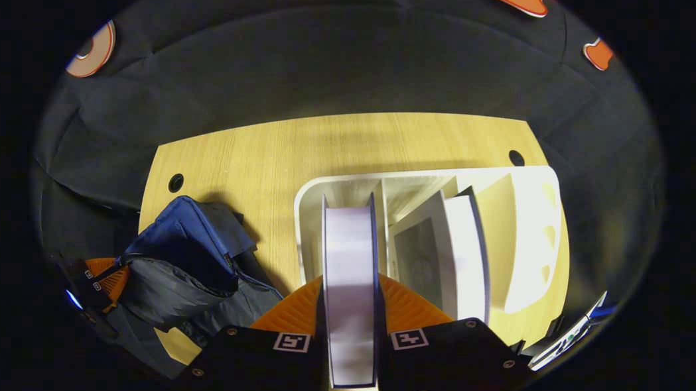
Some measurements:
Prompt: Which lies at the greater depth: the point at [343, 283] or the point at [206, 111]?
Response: The farther one is the point at [206, 111].

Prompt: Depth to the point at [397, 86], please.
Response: It's roughly 0.328 m from the lens.

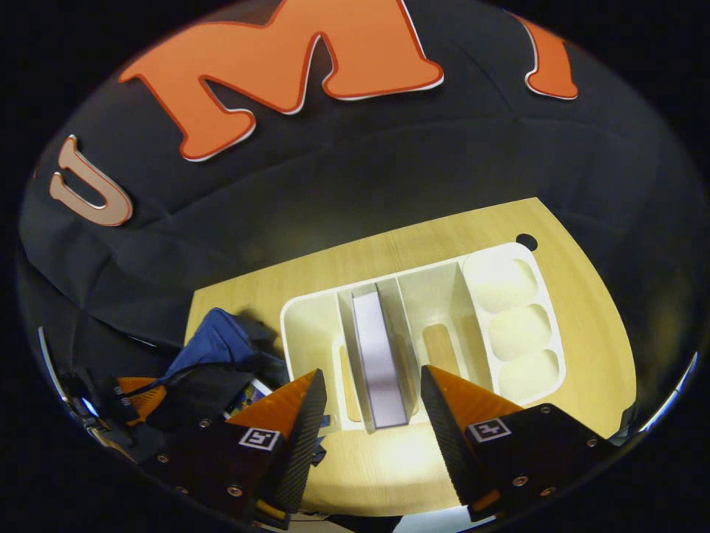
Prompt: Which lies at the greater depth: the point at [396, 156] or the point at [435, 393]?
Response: The farther one is the point at [396, 156].

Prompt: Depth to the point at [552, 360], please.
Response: It's roughly 0.188 m from the lens.

